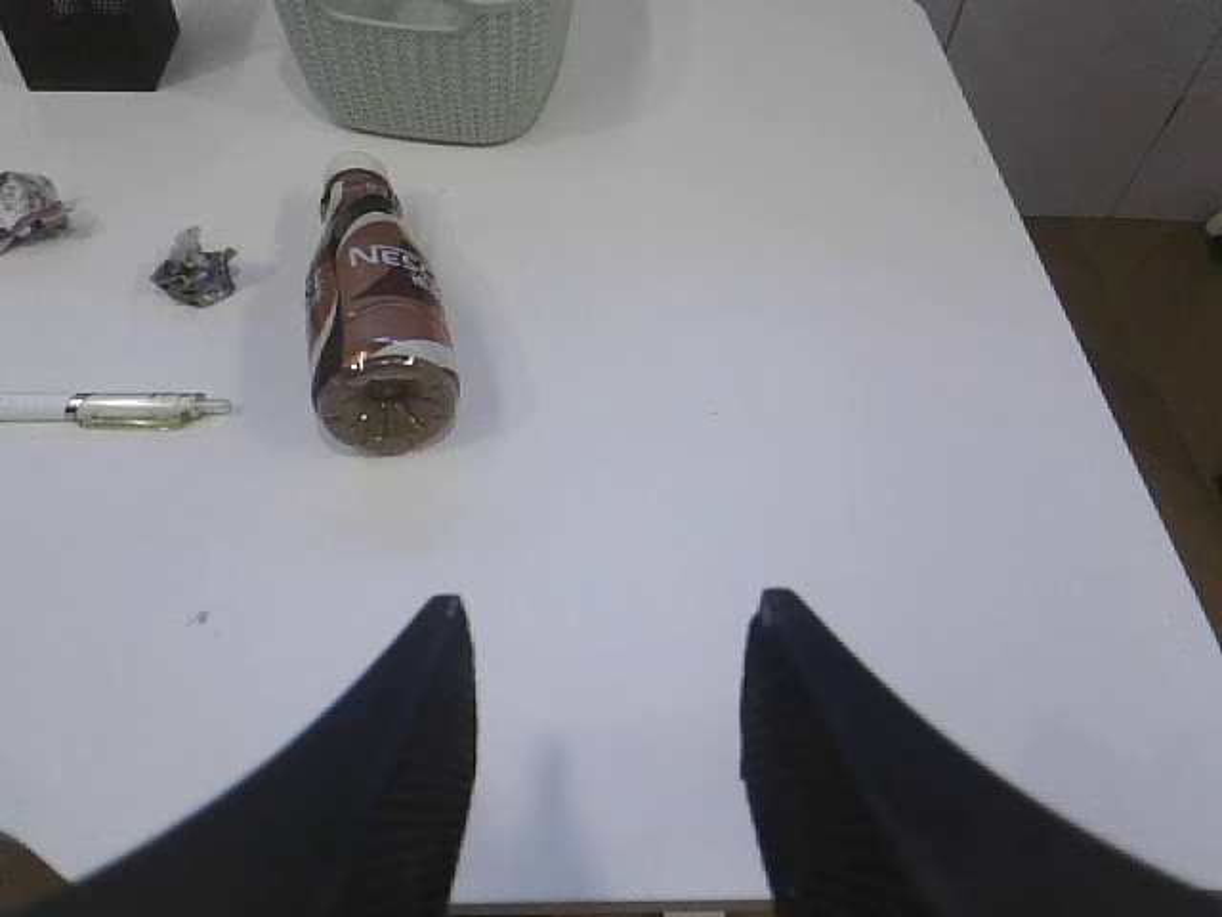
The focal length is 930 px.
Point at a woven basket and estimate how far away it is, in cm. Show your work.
Pixel: (424, 86)
Edges: (302, 73), (558, 73)
Size in pixels = 558 - 302 = 256 px
True size ≈ 13.9 cm
Distance = focal length · true size / size in pixels = 930 · 13.9 / 256 = 50.5 cm
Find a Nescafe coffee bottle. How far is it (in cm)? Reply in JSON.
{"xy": [382, 316], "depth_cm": 36.9}
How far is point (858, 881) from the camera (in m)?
0.074
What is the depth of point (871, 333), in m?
0.464
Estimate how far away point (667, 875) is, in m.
0.306
